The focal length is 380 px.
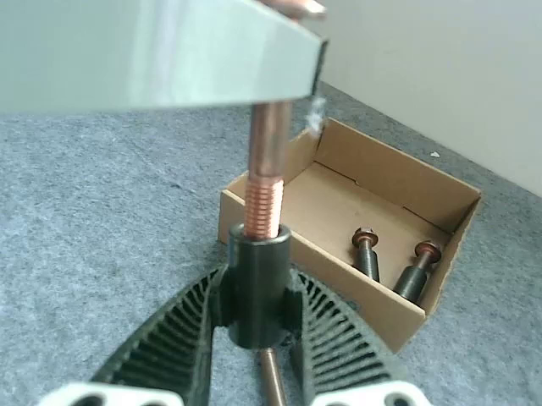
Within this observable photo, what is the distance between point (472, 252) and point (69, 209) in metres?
0.337

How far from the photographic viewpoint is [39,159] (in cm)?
33.4

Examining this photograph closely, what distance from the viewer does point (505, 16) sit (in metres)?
0.375

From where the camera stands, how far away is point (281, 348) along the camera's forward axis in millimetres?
241

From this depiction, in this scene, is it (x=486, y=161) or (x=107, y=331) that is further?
(x=486, y=161)

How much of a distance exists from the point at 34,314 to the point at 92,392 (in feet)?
0.656

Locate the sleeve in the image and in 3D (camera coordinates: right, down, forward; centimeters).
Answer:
[256,258], at (-0.7, 1.5, 10.5)

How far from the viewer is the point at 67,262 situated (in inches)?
10.30

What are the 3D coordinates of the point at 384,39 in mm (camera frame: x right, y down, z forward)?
(126, -200, 466)

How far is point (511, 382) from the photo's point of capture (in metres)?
0.248

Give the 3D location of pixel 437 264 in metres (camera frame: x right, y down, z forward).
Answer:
(0.123, 0.048, 0.301)

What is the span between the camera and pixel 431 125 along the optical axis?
0.470 meters

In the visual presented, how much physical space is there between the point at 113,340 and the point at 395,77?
0.422 m

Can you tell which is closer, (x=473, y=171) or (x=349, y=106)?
(x=473, y=171)

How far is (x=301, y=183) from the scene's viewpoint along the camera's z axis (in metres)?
0.366

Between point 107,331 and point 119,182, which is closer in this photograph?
point 107,331

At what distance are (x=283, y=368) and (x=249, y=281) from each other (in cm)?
14.6

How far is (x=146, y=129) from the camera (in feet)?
1.293
